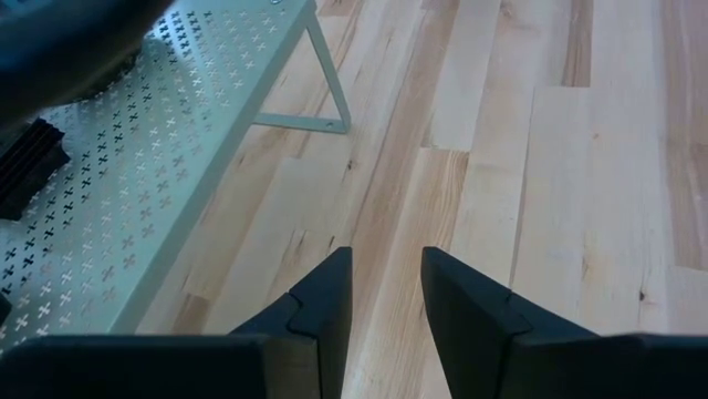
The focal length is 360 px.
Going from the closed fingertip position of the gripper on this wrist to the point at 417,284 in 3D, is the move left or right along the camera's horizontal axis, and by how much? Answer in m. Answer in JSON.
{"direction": "right", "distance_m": 0.035}

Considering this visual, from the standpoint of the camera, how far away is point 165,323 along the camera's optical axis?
0.977ft

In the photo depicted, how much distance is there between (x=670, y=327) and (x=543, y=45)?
0.853 ft

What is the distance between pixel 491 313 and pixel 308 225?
0.253 meters

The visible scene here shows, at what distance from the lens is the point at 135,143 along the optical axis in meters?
0.203

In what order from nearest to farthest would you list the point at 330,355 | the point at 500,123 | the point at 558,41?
the point at 330,355, the point at 500,123, the point at 558,41

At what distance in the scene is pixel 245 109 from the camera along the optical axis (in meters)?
0.197

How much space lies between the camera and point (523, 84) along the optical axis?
0.325m

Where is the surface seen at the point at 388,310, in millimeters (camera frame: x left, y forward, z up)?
(-23, 258, -78)

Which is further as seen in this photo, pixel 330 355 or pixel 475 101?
pixel 475 101

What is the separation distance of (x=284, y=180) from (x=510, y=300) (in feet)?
0.951

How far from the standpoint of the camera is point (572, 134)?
0.949 ft

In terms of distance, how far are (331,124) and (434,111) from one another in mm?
101

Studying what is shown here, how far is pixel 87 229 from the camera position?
0.179 metres

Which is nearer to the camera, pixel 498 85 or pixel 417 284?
pixel 417 284

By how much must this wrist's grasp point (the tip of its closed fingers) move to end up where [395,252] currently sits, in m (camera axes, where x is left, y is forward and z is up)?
(-0.020, 0.169, -0.019)

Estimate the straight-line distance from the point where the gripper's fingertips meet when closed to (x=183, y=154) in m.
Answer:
0.137

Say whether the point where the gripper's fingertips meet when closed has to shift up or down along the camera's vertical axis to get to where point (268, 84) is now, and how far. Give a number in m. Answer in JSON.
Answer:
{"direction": "up", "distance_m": 0.088}

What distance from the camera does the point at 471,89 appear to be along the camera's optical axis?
0.338m

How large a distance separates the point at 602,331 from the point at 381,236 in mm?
158

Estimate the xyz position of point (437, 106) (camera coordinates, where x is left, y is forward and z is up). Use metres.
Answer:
(-0.076, 0.337, 0.090)

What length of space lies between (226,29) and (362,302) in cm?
21.3

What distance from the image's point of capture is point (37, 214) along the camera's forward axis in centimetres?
19.4

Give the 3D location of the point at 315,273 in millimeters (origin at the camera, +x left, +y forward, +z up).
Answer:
(10, 85, -17)

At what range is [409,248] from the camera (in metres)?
0.277

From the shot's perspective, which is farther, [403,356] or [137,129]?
[403,356]

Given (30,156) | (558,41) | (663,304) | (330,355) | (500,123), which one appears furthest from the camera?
(558,41)
